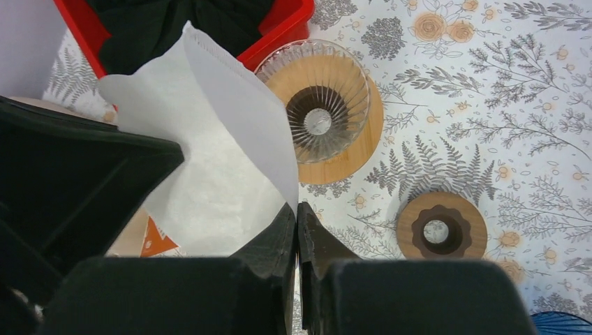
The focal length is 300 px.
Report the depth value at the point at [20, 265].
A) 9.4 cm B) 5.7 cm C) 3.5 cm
A) 9.4 cm
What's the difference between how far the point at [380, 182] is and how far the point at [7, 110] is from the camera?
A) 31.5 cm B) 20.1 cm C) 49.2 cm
A) 31.5 cm
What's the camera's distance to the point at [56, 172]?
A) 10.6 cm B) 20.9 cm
A) 10.6 cm
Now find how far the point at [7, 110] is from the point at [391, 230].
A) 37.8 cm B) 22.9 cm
A) 37.8 cm
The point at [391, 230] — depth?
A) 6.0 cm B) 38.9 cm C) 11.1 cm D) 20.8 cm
B) 38.9 cm
